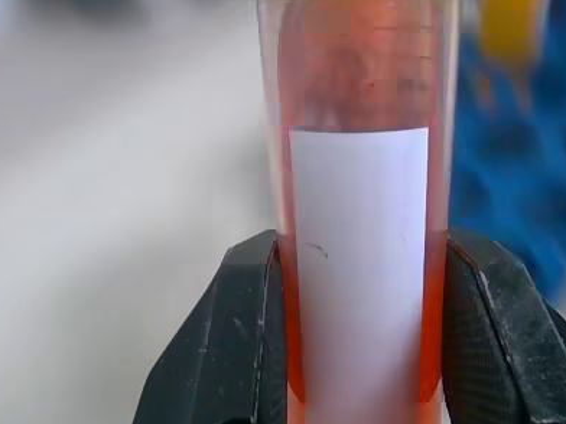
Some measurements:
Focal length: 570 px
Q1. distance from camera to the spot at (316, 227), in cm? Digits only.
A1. 7.7

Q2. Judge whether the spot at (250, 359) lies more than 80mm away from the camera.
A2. No.

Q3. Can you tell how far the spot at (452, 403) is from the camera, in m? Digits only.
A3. 0.083

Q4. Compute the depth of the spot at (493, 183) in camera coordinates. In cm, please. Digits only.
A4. 21.9

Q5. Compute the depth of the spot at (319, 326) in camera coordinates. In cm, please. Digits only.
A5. 8.1

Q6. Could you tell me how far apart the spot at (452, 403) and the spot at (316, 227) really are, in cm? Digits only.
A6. 3.3

